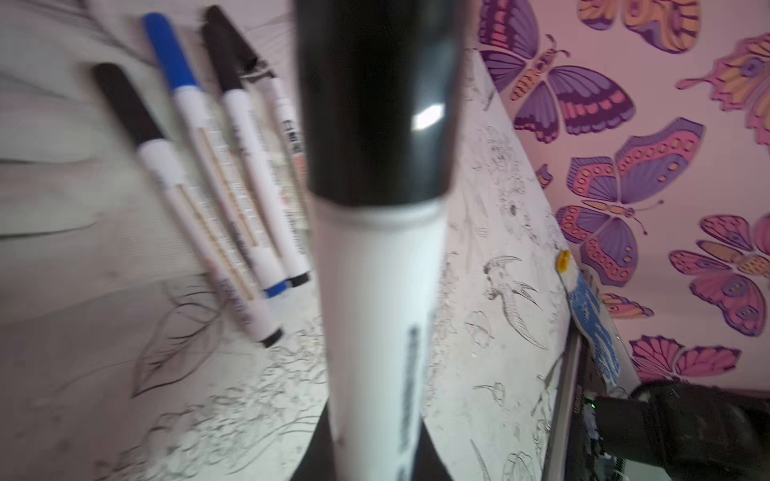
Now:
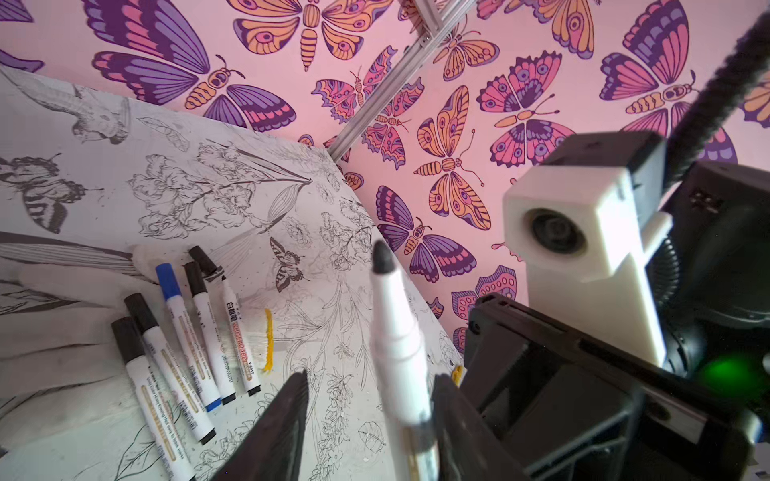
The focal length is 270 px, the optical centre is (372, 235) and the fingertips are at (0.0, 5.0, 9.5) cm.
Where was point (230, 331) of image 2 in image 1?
[292, 170]
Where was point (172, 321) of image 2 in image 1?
[188, 134]
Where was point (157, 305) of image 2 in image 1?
[156, 97]
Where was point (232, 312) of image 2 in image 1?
[294, 137]
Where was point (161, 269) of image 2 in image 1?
[154, 23]
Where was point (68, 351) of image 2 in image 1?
out of view
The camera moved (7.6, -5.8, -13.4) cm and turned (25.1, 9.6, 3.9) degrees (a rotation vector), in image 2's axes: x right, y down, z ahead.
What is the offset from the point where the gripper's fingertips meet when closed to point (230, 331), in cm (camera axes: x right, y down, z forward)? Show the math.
Match in image 1: (292, 170)
Lens distortion: small, but non-square pixels can throw off triangulation
Estimated depth ≈ 29.5 cm
Right of the camera ≈ -15.4 cm
Down from the camera ≈ 9.8 cm
Offset = (right, down, depth) − fingertips = (-15.4, 9.8, 29.5) − (0.0, 5.0, 9.5) = (-15.4, 4.8, 20.0) cm
If I closed now, would that point be between the fingertips? no
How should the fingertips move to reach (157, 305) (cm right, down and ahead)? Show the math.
Match in image 1: (156, 97)
Lens distortion: small, but non-square pixels can throw off triangulation
Estimated depth ≈ 25.9 cm
Right of the camera ≈ -20.6 cm
Down from the camera ≈ 6.3 cm
Offset = (right, down, depth) − fingertips = (-20.6, 6.3, 25.9) − (0.0, 5.0, 9.5) = (-20.6, 1.3, 16.4) cm
If I closed now, would that point be between the fingertips? no
